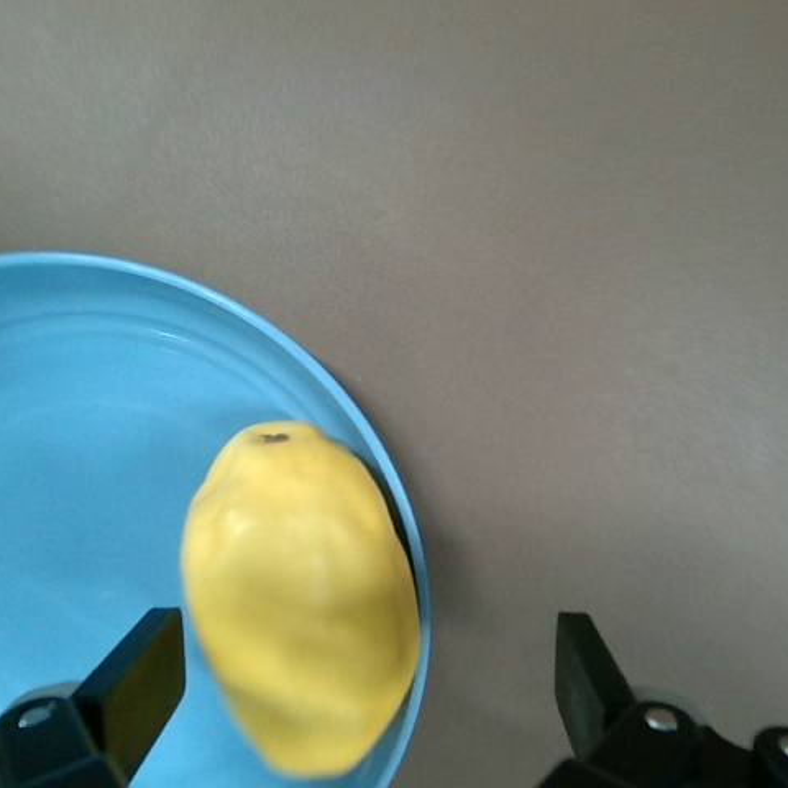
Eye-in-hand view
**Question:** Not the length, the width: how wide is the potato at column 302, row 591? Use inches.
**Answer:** around 2 inches

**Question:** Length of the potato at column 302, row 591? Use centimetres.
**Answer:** around 8 centimetres

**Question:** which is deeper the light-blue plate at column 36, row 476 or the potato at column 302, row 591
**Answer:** the light-blue plate

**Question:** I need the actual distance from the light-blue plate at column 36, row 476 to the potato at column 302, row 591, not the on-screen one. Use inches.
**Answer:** around 4 inches

